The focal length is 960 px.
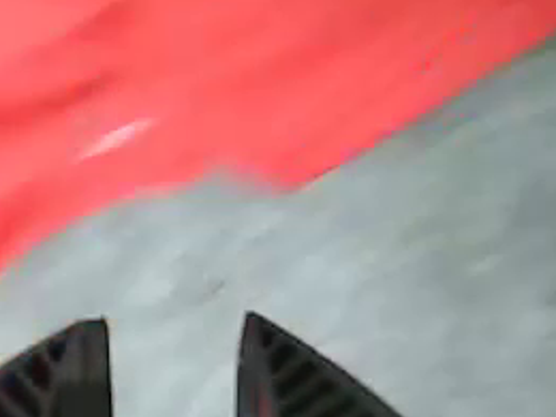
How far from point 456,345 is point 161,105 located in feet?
0.313

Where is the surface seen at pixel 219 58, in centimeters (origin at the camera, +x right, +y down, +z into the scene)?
(-1.4, -3.6, 23.3)

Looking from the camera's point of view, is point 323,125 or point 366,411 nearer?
point 366,411

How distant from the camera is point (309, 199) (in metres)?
0.242

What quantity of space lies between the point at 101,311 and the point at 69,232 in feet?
0.074

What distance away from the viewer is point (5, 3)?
0.226 meters

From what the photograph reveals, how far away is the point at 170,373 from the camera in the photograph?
25.1cm

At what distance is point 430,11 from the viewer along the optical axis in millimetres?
232

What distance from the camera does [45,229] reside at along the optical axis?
0.790 feet

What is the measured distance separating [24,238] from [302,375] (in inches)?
5.44

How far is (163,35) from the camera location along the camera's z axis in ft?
0.761

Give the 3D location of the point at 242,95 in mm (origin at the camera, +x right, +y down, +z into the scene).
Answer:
(-9, -28, 235)

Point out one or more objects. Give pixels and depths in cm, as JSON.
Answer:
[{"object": "red shirt", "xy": [18, 54], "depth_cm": 23.0}]

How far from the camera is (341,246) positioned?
0.245 meters

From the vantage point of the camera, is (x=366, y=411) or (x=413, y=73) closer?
(x=366, y=411)

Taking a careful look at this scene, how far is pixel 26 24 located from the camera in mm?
229

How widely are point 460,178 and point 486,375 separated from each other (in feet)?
0.168
